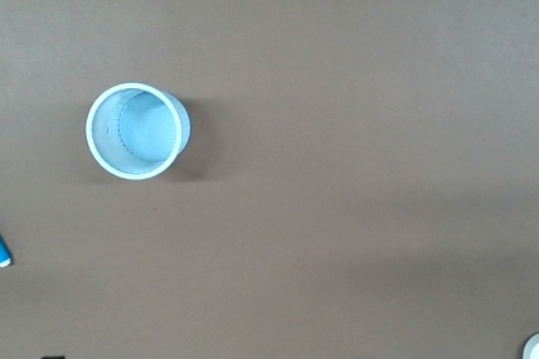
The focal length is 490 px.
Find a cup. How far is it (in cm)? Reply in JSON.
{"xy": [137, 124], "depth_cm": 54.5}
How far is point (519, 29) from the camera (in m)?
0.529
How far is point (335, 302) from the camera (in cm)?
59.0
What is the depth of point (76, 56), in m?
0.537
